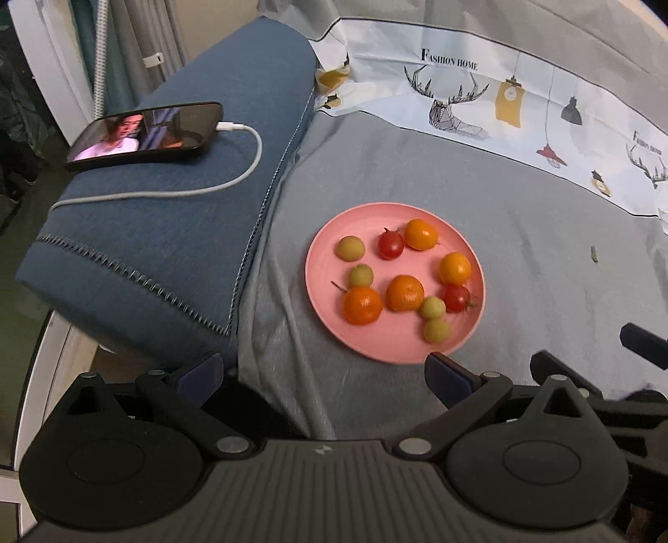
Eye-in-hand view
### If the tomato @ [390, 242] were turned to face the phone @ [170, 133], would it be facing to the right or left in the photo?
left

### A curtain is lowered over the photo from its top edge. Which of the phone @ [170, 133] or the tomato @ [390, 242] gets covered first?
the phone

### If the phone @ [170, 133] started tipping sideways toward the tomato @ [390, 242], which side of the phone @ [170, 133], right or left as the camera sees it, would need a brace?
right

